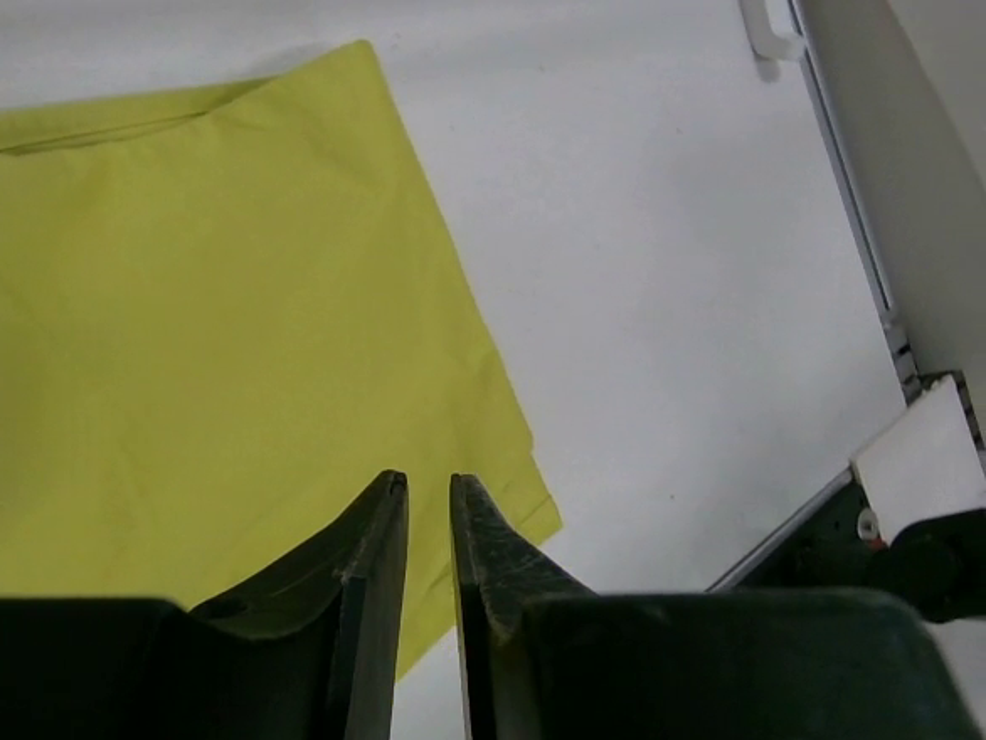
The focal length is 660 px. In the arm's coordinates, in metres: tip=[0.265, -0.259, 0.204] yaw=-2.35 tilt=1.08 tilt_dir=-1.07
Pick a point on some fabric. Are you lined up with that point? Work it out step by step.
Fabric: pixel (196, 315)
Spot straight below the gripper: (259, 488)
Gap right in the picture ~ -0.032 m
Gap up in the picture ~ 0.077 m
Picture right, in the arm's axes = (cos(yaw), sin(yaw)) = (cos(-2.35), sin(-2.35)) = (-0.703, -0.711)
Picture up, in the arm's axes = (-sin(yaw), cos(yaw)) = (0.711, -0.703)
Move = gap right * picture right + gap up * picture up = -0.032 * (-0.703, -0.711) + 0.077 * (0.711, -0.703) = (0.077, -0.031) m
Goal = tip + move = (0.265, -0.259) + (0.077, -0.031) = (0.342, -0.290) m
Distance to move = sqrt(0.077**2 + (-0.031)**2) = 0.083 m
Lined up (within 0.02 m)? 0.083 >= 0.02, so no
